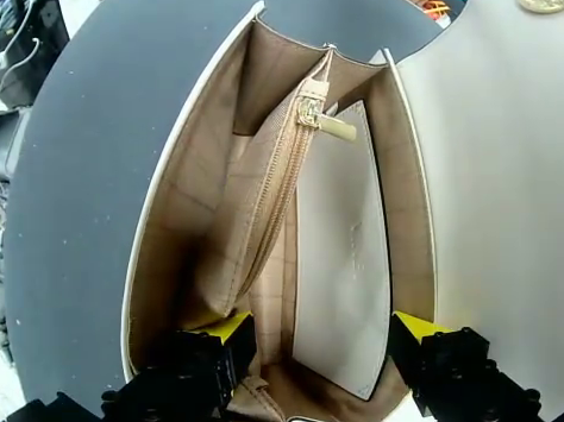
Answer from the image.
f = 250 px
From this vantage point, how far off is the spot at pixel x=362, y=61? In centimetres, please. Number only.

25.5

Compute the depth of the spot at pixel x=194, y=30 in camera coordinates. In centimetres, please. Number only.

19.5

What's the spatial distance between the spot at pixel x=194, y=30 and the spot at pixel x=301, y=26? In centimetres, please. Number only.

12.2

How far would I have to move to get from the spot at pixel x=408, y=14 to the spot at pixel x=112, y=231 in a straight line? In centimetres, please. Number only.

57.1

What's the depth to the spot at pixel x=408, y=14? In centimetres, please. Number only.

33.7

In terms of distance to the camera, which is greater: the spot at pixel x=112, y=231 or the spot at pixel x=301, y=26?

spot at pixel x=301, y=26

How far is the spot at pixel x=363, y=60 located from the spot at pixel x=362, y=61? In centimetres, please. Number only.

0.4

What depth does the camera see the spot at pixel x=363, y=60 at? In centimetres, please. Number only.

25.6

